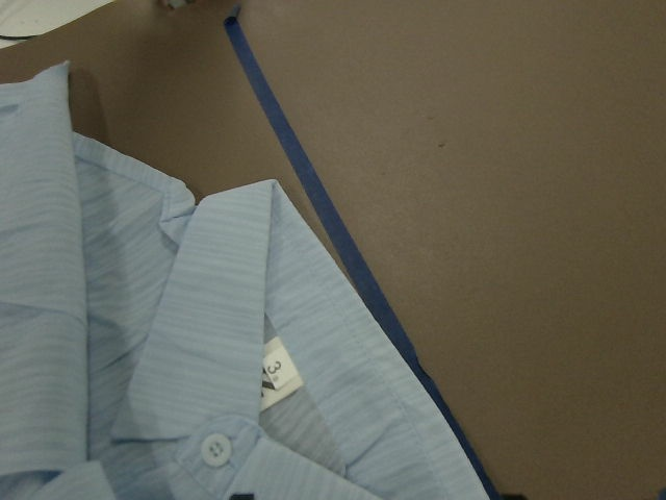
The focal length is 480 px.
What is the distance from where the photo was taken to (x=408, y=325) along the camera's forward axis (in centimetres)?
21.6

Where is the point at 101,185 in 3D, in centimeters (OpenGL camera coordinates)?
(-13.1, 3.5, -27.0)

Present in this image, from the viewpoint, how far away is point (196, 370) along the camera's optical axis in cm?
21.2

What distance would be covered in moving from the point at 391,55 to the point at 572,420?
0.748 ft

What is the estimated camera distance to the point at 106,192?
0.27 meters

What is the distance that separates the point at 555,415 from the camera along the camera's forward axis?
0.19m

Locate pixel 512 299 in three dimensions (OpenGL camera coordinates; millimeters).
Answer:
(80, -23, -217)

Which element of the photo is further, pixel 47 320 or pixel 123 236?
pixel 123 236

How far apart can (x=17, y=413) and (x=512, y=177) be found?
0.821 feet

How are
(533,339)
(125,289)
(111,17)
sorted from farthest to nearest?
(111,17), (125,289), (533,339)

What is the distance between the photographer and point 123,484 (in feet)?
0.63

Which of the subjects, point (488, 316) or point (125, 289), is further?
point (125, 289)

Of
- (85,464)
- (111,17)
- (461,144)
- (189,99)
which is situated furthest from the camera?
(111,17)

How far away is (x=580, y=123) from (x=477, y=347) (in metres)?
0.15

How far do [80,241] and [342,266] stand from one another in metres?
0.13

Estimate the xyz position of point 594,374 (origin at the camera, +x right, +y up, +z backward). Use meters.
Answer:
(0.107, -0.052, -0.198)

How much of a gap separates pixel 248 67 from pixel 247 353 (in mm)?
188

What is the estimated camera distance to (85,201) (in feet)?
0.87

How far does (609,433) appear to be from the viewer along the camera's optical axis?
18.6cm

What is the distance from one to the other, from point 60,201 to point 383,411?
0.19 m

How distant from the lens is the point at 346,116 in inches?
11.05

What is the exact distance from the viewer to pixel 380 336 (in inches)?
8.36
